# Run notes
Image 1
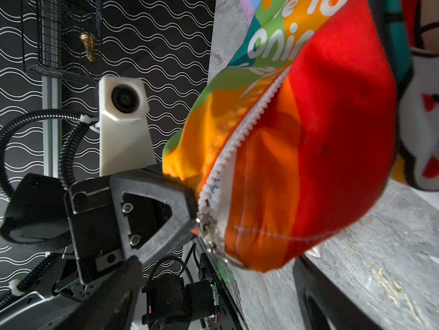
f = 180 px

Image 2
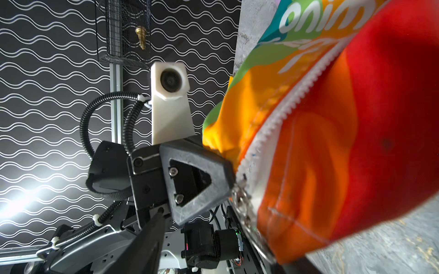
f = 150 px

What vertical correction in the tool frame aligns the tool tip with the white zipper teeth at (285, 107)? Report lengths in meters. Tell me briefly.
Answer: Target offset 0.066 m up.
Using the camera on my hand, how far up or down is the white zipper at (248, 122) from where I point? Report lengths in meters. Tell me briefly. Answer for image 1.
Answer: 0.065 m up.
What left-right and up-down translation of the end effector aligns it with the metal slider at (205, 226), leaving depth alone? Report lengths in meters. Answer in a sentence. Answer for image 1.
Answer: Correction is 0.004 m to the left and 0.021 m up.
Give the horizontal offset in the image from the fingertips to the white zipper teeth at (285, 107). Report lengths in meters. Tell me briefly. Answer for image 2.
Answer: Probably 0.034 m to the right.
